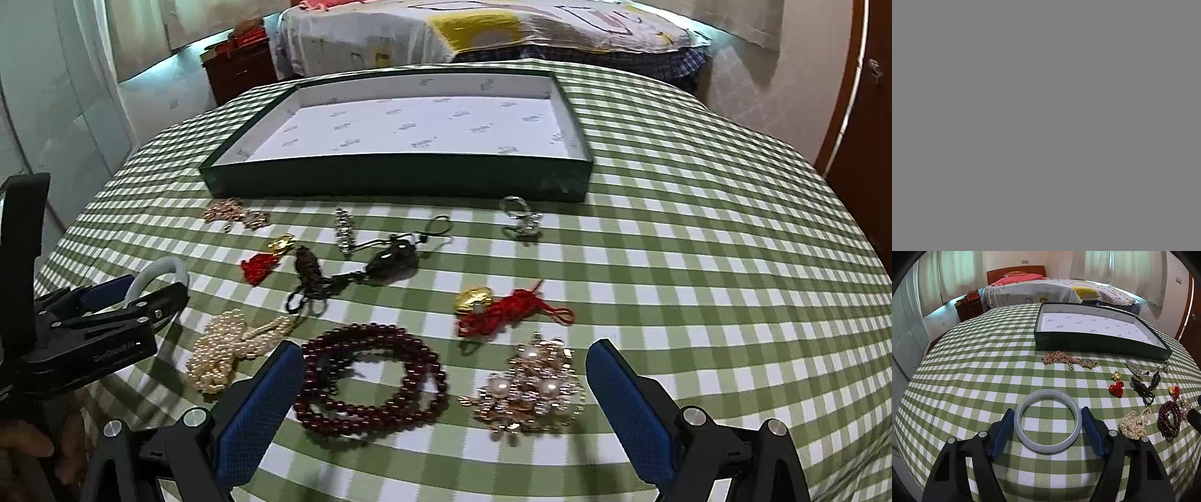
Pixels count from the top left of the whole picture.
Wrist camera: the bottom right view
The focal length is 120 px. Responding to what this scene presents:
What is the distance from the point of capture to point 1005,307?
493mm

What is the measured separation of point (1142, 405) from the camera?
123 millimetres

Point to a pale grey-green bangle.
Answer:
[1048, 421]

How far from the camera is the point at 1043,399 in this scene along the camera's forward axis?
0.445 ft

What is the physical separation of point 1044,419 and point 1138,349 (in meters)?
0.21

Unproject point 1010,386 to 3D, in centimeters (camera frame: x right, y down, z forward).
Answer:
(-4.8, 0.8, 14.8)

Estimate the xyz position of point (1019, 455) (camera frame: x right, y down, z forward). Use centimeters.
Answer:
(-2.7, 7.2, 9.4)

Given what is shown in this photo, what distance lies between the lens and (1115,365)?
0.563 feet

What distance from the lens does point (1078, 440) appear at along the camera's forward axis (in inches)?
4.10

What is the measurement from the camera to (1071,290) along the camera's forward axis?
46.7cm

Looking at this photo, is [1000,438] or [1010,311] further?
[1010,311]

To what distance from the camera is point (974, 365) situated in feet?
0.58

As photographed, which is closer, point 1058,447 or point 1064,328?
point 1058,447

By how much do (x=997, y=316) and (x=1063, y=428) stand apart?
0.40 m

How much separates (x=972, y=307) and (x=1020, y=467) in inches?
86.20

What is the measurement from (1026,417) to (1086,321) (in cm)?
28.3

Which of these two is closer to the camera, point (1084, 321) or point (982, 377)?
point (982, 377)

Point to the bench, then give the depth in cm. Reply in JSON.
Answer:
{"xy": [979, 359], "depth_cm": 18.7}

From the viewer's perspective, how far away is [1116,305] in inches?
29.57
